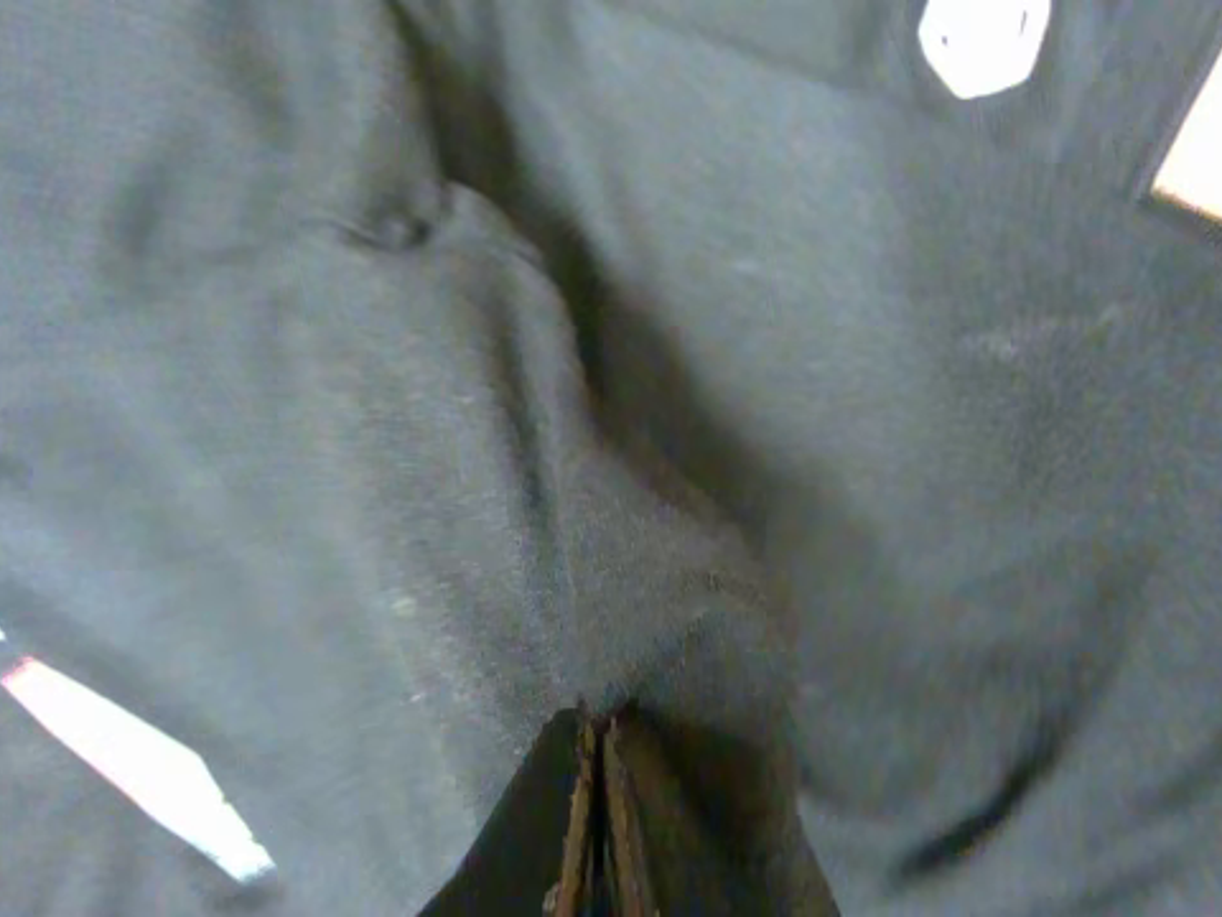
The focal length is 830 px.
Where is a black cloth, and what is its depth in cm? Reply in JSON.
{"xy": [459, 365], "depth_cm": 15.9}
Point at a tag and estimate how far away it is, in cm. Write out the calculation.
Location: (996, 54)
Endpoints: (922, 49), (1039, 49)
Apparent size = 1039 - 922 = 117 px
Physical size ≈ 1.9 cm
Depth = focal length × physical size / apparent size = 830 × 1.9 / 117 = 13.5 cm
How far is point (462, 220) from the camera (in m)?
0.17
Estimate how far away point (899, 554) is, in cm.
14.9
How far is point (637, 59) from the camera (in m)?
0.16
